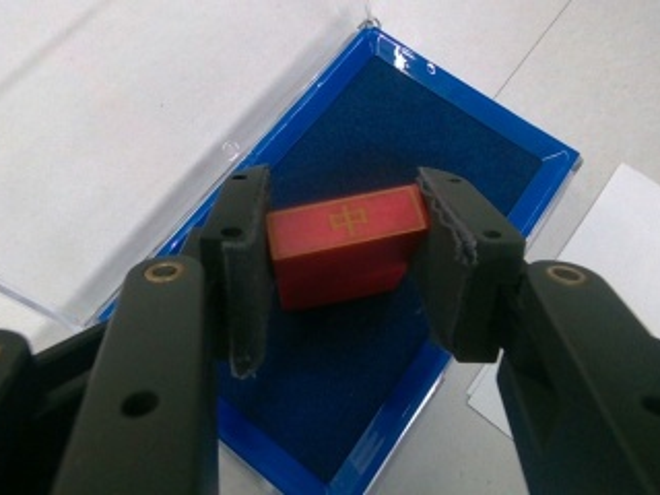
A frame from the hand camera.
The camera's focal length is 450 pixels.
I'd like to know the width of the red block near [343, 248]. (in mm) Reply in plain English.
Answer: In reality, the red block near [343, 248] is 35 mm wide.
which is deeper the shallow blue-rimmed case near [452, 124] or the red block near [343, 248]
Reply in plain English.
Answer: Between the shallow blue-rimmed case near [452, 124] and the red block near [343, 248], the object deeper in the scene is the shallow blue-rimmed case.
